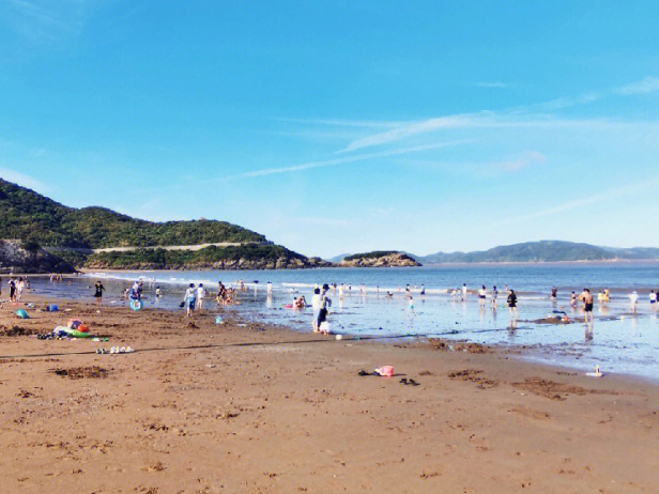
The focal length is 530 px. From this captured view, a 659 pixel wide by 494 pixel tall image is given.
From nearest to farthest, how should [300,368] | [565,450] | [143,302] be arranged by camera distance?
[565,450] → [300,368] → [143,302]

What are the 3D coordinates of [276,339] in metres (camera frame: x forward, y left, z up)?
(20.68, 2.18, -3.68)

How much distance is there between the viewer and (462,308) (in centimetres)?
4012

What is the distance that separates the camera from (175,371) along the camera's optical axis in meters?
13.3

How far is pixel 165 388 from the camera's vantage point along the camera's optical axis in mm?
11381

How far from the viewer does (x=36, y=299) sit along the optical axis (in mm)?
36831

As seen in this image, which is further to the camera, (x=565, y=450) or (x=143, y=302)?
(x=143, y=302)

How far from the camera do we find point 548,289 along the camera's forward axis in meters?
71.7

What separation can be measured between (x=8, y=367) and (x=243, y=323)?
14.4 meters

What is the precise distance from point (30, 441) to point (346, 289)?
56.4 m

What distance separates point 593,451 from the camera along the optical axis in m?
8.50

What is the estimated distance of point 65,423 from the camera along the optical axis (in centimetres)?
839

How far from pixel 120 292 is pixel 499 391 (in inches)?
1878

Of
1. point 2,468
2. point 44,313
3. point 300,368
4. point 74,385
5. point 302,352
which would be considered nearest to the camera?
point 2,468

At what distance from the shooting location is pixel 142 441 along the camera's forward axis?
7.80 meters

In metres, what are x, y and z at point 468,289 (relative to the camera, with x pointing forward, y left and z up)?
(66.72, -16.33, -5.30)

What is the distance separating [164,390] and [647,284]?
81721mm

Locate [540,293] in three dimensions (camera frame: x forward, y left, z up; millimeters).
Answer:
(62030, -22963, -5319)

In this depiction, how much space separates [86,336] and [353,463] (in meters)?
14.5

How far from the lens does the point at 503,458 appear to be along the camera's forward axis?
800 centimetres

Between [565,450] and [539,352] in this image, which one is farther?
[539,352]

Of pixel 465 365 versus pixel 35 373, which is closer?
pixel 35 373

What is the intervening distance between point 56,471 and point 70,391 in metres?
4.64
